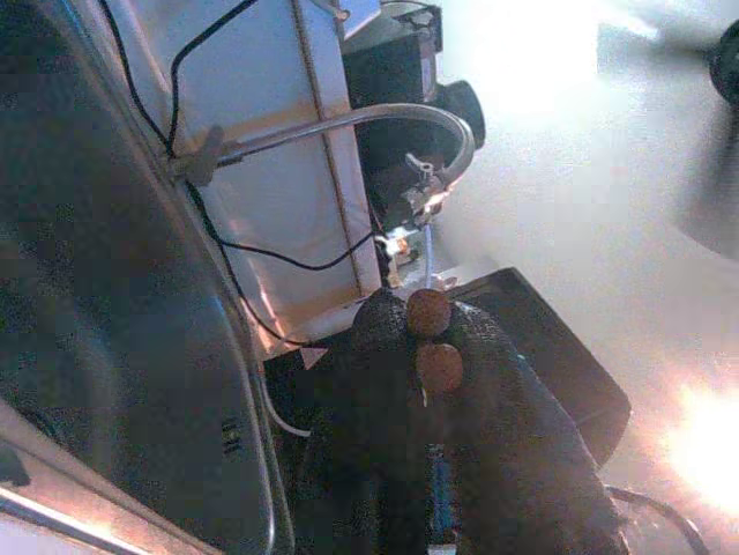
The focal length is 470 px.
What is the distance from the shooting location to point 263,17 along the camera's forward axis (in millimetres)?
477

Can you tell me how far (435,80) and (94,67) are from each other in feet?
1.51

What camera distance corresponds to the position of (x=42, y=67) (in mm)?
366

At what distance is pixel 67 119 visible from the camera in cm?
40.2

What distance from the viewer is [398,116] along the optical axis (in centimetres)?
51.0

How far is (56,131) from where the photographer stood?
15.93 inches

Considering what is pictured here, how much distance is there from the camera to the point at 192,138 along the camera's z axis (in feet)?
1.74

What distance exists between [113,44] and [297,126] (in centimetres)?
18.9

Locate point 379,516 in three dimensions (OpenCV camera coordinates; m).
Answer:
(0.001, 0.032, 0.062)

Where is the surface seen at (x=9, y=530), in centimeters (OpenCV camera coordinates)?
(-10.5, 7.3, 13.5)

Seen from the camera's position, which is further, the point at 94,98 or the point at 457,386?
the point at 94,98

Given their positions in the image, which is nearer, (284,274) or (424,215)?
(424,215)

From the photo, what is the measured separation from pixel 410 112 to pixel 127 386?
1.496 feet

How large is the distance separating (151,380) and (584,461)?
58.5 cm

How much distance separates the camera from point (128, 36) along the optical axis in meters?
0.45

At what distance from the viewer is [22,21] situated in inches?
13.03

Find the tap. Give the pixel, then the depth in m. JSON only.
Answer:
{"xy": [345, 121], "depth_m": 0.518}
